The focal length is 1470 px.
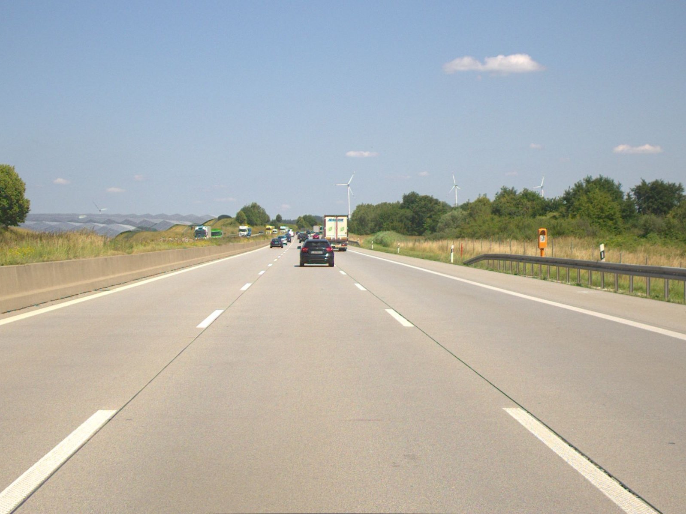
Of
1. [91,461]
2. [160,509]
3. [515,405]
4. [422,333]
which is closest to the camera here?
[160,509]

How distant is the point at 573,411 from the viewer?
501 inches

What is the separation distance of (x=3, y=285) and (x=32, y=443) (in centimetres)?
1808

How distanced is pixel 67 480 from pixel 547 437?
12.4 ft

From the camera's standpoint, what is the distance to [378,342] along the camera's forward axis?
20.9 meters

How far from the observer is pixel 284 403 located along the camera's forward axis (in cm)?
1336

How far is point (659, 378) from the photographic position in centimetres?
1568

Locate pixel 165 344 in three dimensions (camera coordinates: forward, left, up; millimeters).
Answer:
(19898, 2403, -1178)

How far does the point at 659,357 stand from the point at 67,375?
7476mm

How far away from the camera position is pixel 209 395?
13768 mm

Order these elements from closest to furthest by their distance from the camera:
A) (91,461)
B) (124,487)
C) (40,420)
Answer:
(124,487), (91,461), (40,420)

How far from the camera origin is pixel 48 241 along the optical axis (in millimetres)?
36772

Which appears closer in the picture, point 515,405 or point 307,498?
point 307,498

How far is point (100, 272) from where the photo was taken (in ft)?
135

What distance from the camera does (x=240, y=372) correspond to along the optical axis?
16103 millimetres

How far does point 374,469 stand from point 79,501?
2.10 m

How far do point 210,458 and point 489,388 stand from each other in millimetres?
5255

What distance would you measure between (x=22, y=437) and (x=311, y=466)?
2.48m

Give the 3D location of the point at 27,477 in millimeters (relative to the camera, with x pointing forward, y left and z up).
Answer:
(9062, 1954, -1356)

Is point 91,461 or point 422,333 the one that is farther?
point 422,333

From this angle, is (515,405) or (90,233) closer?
(515,405)

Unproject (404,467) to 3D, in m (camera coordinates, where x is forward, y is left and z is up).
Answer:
(9.57, -0.40, -1.36)

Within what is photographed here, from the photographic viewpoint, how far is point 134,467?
952 centimetres
